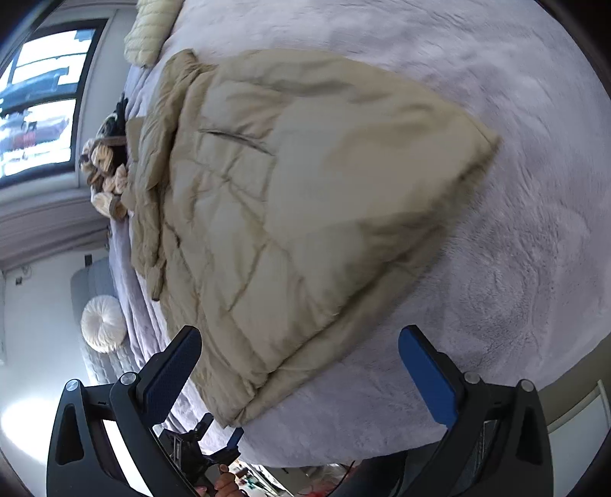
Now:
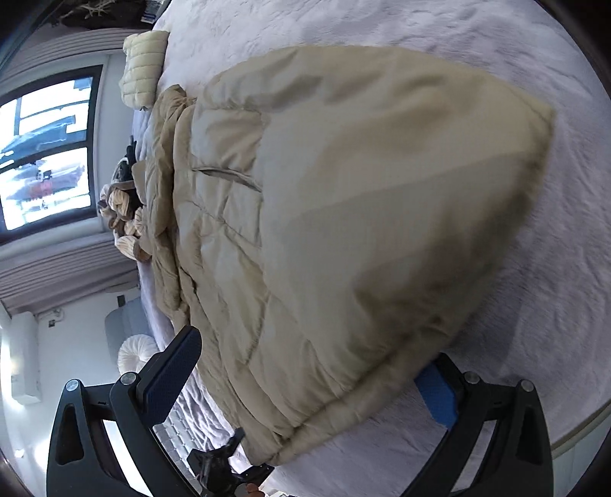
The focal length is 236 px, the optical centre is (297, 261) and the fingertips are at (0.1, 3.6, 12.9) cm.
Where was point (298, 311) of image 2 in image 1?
[297, 251]
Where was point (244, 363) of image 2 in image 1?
[228, 310]
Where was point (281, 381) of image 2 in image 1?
[268, 319]
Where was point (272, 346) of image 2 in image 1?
[263, 286]
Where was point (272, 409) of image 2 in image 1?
[250, 354]
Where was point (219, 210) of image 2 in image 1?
[225, 168]
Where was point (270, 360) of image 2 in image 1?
[259, 300]
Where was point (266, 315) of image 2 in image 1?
[260, 260]
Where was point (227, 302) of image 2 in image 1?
[214, 254]
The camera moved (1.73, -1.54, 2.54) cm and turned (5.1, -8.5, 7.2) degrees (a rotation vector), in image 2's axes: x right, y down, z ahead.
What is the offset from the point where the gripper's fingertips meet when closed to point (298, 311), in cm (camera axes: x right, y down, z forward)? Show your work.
Same point in image 1: (297, 251)
Lens distortion: small
With the camera's turn undone = (297, 251) rotated by (-5.1, 8.5, -7.2) degrees = (332, 270)
Parallax in y = 270 - 311 = -41 px
Pixels from centre = 270 - 261 = 9 px
Depth = (focal length × move down - pixels from centre × move ahead) / parallax = (236 × (-1.54) - 9 × 2.54) / (-41) = (-363.44 - 22.86) / (-41) = -386.3 / (-41) = 9.4 cm
Right of the camera = (x - centre x) × depth / focal length = (298 - 297) × 9.4 / 236 = 0.0 cm
Down from the camera = (y - centre y) × depth / focal length = (311 - 261) × 9.4 / 236 = 2.0 cm
From the fingertips = (right, down, depth) - fingertips = (0.0, 2.0, 9.4) - (0.1, 3.6, 12.9) = (-0.1, -1.6, -3.5) cm
Between the fingers? no
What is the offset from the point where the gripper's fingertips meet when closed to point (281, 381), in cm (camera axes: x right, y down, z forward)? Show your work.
Same point in image 1: (268, 319)
Lens distortion: too large to triangulate
Depth ≈ 11.8 cm
Right of the camera ≈ -0.9 cm
Down from the camera ≈ 6.6 cm
From the fingertips = (right, down, depth) - fingertips = (-0.9, 6.6, 11.8) - (0.1, 3.6, 12.9) = (-1.0, 3.0, -1.1) cm
Between the fingers? no
